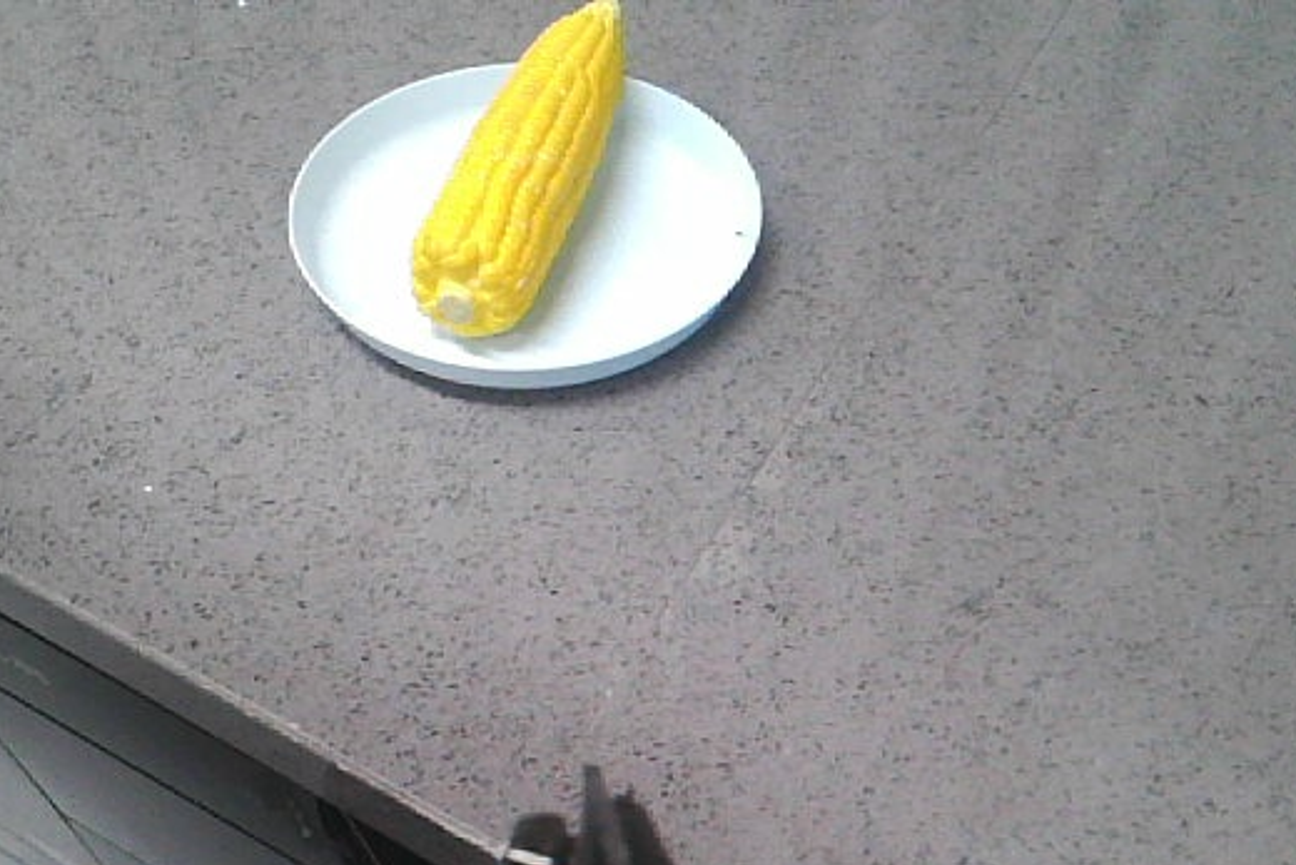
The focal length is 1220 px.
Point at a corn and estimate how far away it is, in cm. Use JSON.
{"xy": [492, 235], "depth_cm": 42.8}
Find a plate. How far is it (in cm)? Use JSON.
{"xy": [664, 235], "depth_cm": 49.7}
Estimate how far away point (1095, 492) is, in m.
0.42
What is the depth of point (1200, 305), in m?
0.47
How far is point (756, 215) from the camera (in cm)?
47.6
